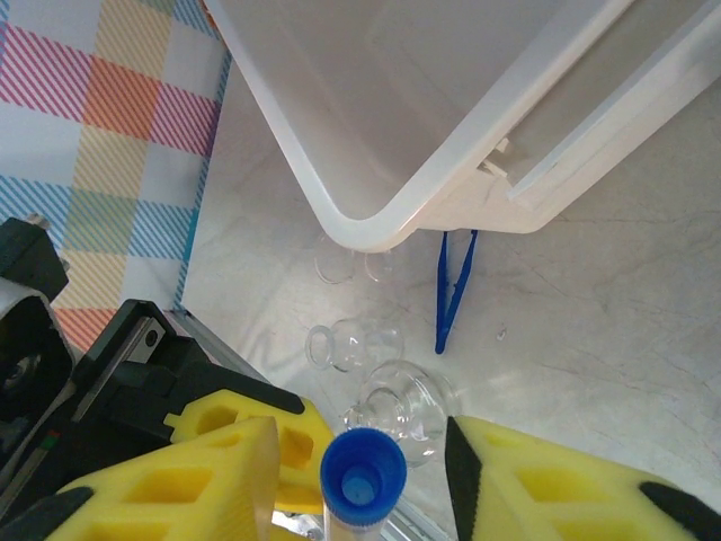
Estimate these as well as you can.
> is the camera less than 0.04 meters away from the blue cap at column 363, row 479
No
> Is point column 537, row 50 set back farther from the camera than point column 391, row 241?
No
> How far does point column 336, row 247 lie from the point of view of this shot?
0.454 meters
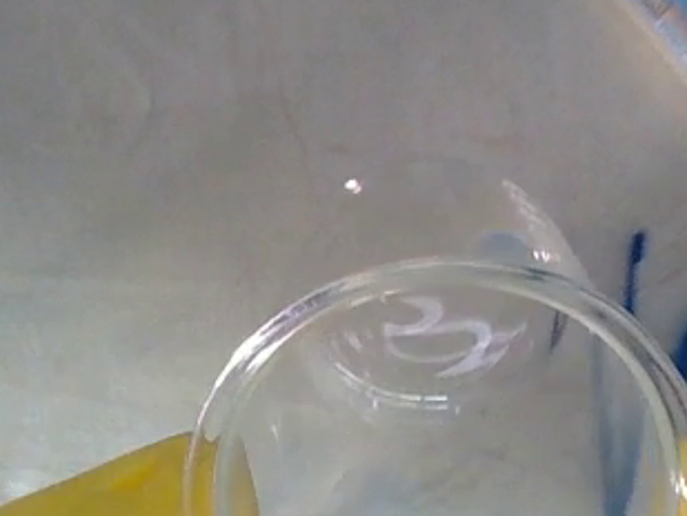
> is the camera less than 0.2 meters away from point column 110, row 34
No
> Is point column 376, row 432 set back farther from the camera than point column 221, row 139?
No
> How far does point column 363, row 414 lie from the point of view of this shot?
0.208 meters
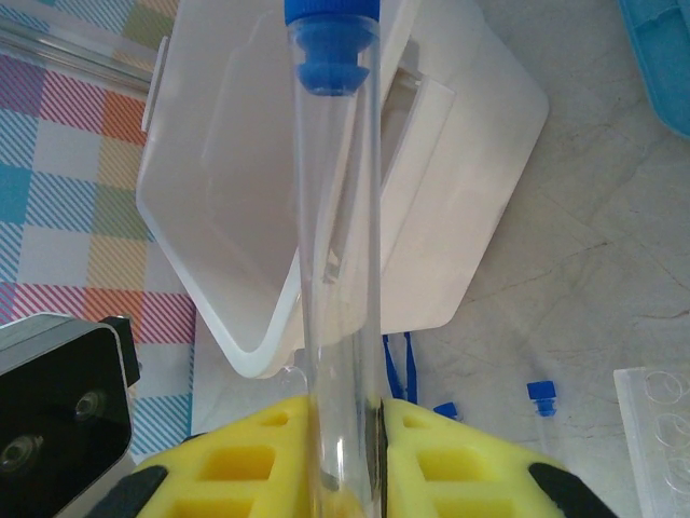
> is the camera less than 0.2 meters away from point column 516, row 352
No
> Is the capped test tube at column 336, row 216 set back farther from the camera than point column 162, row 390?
No
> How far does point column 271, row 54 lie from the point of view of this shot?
0.437 meters
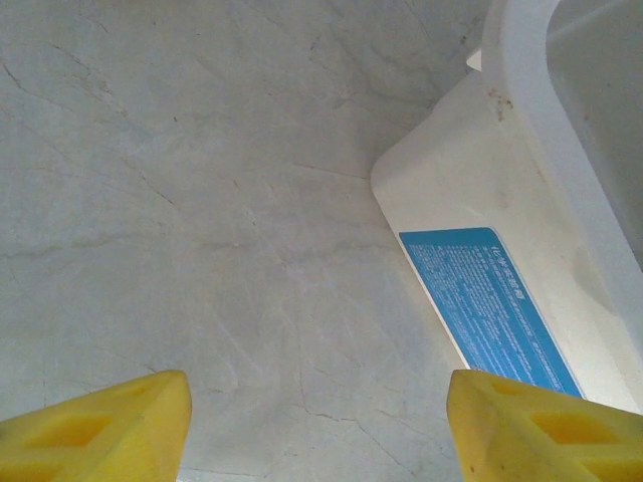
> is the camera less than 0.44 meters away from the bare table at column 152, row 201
Yes
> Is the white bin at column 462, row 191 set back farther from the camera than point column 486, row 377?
Yes
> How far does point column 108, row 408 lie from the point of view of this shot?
0.071 meters
